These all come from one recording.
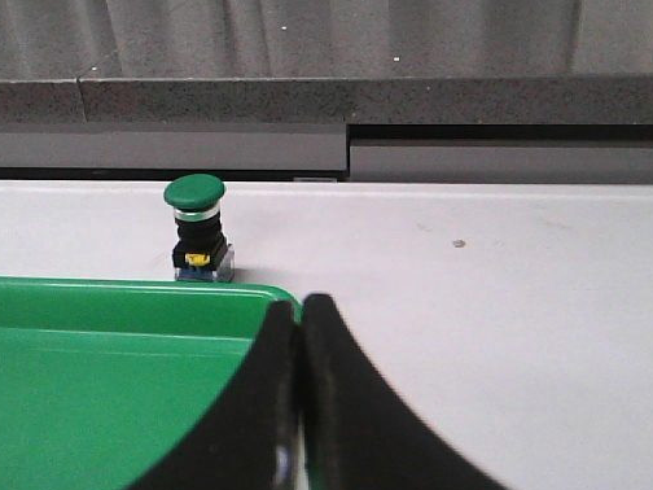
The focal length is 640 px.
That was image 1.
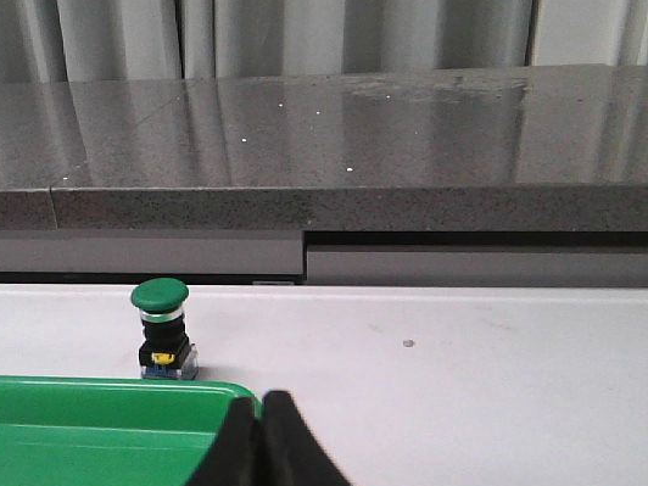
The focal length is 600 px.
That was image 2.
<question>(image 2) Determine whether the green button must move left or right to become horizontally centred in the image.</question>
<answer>right</answer>
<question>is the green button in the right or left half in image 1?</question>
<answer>left</answer>
